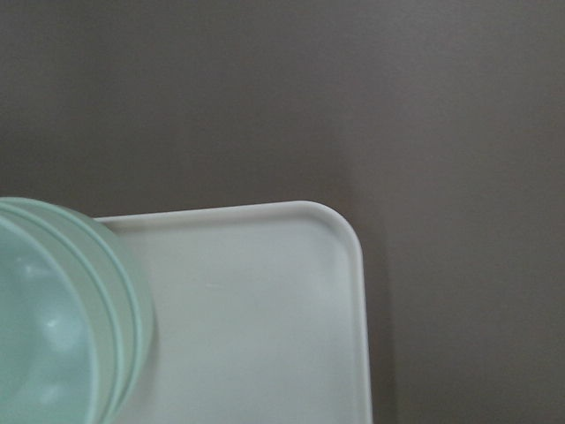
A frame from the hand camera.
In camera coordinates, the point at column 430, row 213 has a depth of 236 mm.
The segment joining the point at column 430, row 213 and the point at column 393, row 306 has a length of 59 mm.
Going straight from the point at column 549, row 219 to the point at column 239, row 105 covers 189 mm.
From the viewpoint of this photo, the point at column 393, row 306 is 241 mm away.
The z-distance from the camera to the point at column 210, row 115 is 248 mm.
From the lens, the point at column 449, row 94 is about 232 mm away.
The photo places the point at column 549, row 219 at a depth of 228 mm.
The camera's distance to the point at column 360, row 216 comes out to 241 mm.
